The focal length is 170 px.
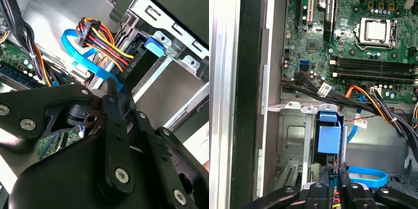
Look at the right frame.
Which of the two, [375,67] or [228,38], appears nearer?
[375,67]

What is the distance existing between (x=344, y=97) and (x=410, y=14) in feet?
0.680

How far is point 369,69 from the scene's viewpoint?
295 mm

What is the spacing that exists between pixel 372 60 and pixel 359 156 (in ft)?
0.590

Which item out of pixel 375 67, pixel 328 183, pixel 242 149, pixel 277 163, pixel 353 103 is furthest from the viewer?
pixel 277 163

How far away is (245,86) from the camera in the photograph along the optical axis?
15.0cm

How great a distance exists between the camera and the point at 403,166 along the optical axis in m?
0.322

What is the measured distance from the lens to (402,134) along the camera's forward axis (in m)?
0.242

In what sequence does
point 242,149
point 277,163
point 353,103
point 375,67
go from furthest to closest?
point 277,163, point 375,67, point 353,103, point 242,149

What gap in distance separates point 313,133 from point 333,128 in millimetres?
22

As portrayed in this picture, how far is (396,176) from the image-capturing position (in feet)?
1.048

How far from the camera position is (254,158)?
0.509ft

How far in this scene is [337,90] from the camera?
0.303 meters

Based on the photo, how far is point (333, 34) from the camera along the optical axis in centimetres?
28.5

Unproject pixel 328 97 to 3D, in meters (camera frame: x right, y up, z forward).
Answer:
(0.021, 0.010, 0.241)

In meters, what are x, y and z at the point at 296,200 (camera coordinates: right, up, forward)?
(-0.010, -0.059, 0.105)

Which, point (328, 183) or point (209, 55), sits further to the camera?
point (209, 55)

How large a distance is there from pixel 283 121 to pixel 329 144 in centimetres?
17.1

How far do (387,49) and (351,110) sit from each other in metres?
0.131

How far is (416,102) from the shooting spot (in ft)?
0.961

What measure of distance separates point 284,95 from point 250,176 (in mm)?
181

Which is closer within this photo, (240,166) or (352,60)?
(240,166)

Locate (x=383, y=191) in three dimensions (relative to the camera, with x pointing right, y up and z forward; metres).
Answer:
(0.044, -0.055, 0.105)
